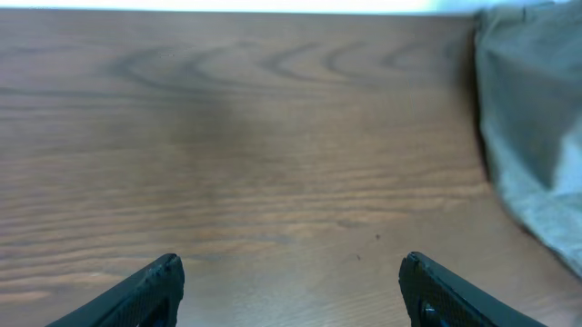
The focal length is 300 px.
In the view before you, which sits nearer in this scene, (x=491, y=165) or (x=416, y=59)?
(x=491, y=165)

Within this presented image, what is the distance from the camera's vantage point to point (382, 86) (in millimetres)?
463

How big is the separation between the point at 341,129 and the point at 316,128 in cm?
3.8

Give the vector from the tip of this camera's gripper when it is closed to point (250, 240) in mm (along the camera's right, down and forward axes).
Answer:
(-48, 53, 240)

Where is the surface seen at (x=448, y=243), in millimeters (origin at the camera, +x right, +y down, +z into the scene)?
(208, 107, 394)

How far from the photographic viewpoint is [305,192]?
1.219 feet

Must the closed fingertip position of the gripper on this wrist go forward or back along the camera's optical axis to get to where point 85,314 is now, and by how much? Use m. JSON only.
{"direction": "back", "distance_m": 0.038}

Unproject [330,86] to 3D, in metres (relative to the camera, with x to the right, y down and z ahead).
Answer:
(0.054, -0.115, 0.438)

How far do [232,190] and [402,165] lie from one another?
9.43 inches

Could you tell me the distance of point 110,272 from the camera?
293mm

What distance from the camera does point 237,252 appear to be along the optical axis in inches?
12.92

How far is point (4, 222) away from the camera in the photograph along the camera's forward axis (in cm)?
28.6

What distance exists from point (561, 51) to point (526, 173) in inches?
9.60

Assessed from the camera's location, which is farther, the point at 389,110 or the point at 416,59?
the point at 416,59

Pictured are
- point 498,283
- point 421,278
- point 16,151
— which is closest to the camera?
point 421,278

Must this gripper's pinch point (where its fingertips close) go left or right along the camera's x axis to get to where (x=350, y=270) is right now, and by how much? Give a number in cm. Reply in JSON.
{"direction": "right", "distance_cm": 6.8}

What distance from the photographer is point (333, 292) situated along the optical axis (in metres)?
0.337

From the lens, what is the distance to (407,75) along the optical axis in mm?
484

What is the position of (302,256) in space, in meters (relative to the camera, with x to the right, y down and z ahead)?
(0.010, 0.107, 0.343)

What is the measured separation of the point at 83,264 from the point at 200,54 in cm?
28.7

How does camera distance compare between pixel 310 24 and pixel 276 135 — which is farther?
pixel 310 24

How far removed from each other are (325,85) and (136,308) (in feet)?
1.326

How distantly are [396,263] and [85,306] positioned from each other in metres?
0.364

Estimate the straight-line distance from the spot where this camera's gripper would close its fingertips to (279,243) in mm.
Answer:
254

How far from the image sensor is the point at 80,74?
0.355m

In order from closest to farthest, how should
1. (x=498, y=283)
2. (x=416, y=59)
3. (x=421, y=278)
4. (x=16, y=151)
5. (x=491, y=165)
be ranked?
(x=421, y=278) < (x=16, y=151) < (x=498, y=283) < (x=491, y=165) < (x=416, y=59)

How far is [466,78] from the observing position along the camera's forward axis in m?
0.517
